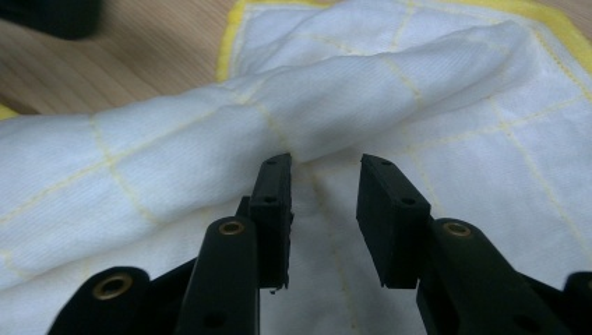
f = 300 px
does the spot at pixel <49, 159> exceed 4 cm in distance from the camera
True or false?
true
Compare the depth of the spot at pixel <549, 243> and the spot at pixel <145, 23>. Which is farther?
the spot at pixel <145, 23>
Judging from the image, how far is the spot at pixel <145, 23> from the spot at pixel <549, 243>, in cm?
21.5 cm
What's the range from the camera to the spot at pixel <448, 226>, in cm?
7.0 cm
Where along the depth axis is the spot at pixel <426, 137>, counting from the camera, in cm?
13.6 cm
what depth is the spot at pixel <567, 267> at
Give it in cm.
11.5 cm
